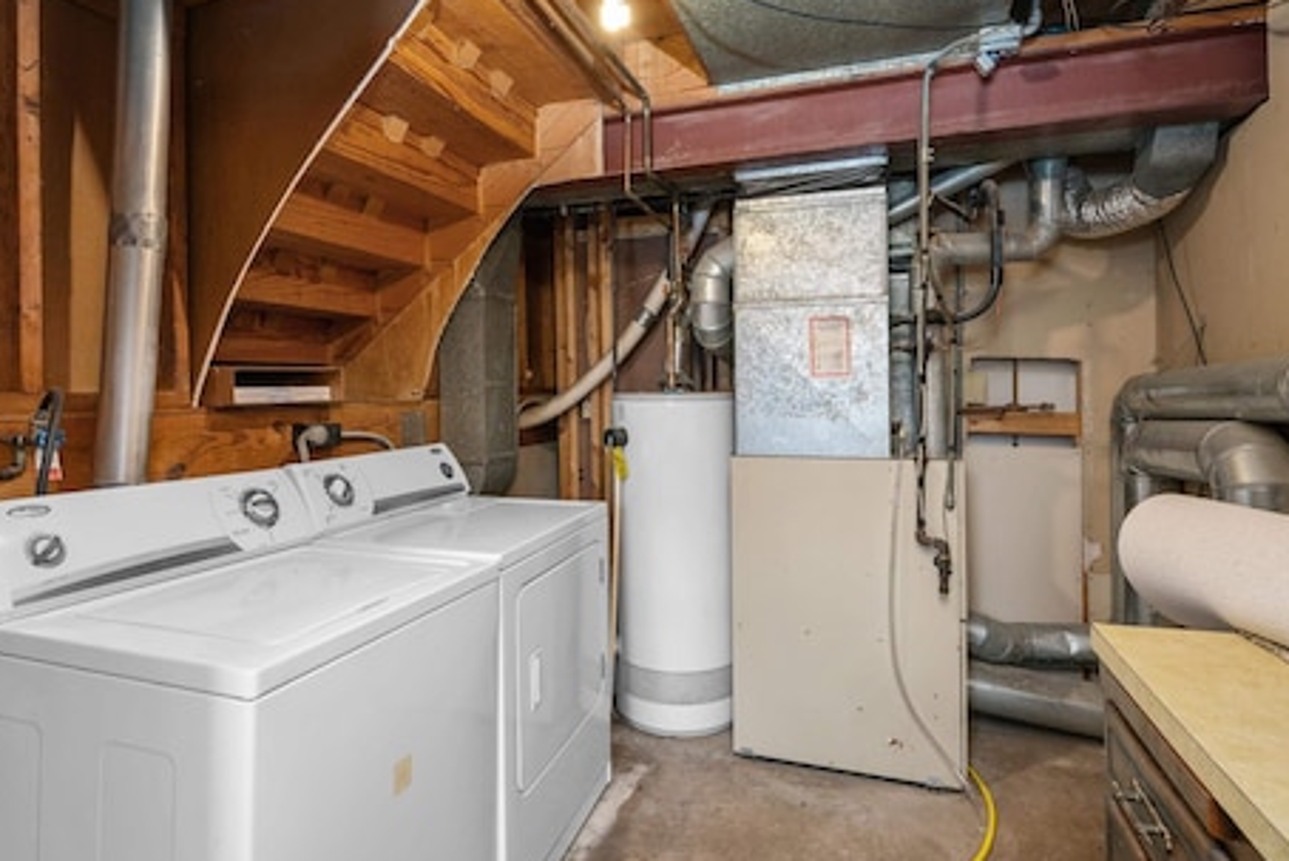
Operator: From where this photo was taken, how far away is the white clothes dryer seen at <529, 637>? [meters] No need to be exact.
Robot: 1.94 meters.
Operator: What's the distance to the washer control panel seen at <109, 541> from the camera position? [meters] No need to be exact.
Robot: 1.53 meters.
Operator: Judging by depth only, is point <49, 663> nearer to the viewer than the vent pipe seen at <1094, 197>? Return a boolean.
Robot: True
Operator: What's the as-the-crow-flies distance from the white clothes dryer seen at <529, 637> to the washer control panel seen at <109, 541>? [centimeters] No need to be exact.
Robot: 87 centimeters.
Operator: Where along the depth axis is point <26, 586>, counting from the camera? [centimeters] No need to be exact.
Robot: 140 centimeters.
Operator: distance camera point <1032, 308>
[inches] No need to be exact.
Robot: 121 inches.
